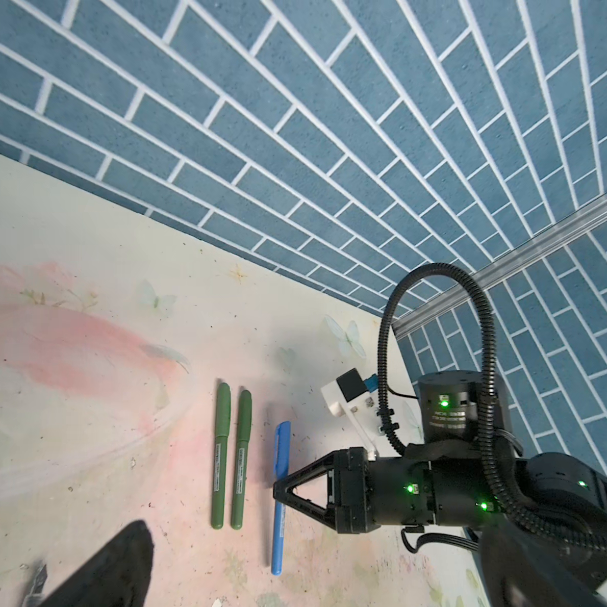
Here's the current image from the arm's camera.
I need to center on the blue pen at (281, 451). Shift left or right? left
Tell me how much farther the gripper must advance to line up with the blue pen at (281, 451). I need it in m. 0.238 m
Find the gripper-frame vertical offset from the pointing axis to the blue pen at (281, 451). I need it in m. down by 0.203 m
